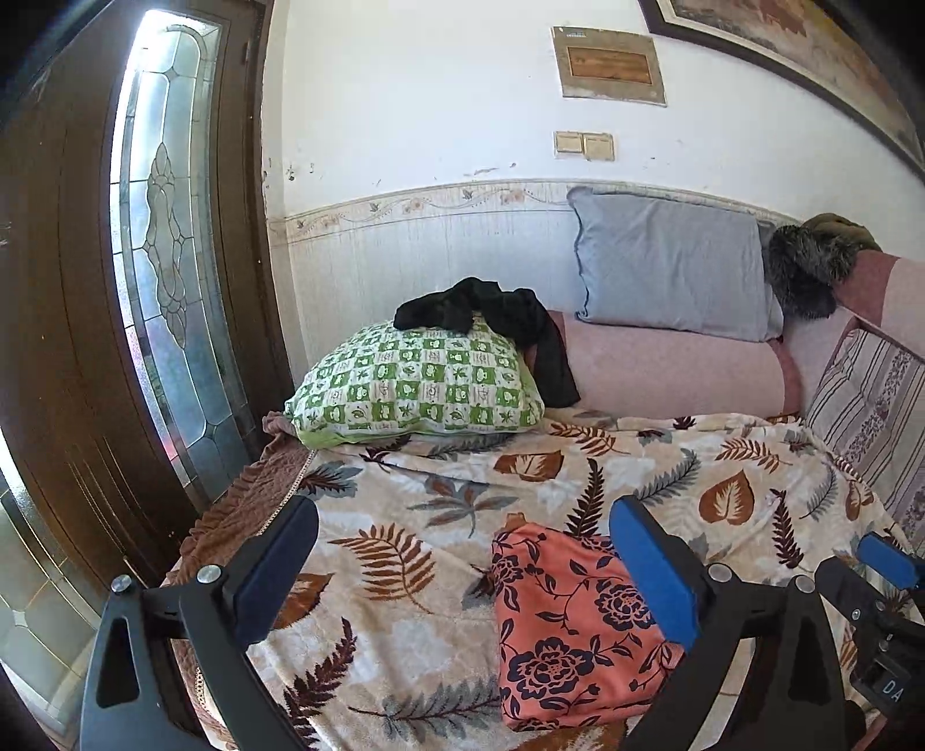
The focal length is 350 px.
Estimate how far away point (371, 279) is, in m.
1.10
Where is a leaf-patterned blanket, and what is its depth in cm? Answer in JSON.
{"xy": [380, 653], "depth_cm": 31.4}
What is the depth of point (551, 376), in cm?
77.5
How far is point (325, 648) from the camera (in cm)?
31.6
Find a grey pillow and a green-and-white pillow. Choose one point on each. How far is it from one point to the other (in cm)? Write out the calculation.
Grey pillow: pixel (657, 261), depth ≈ 76.4 cm
Green-and-white pillow: pixel (387, 382), depth ≈ 67.0 cm
Offset across the image ≈ 72.1 cm
Depth offset = 76.4 - 67.0 = 9.4 cm
Straight-line distance = sqrt(offset across the image^2 + depth offset^2) = sqrt(72.1^2 + 9.4^2) = 72.7 cm
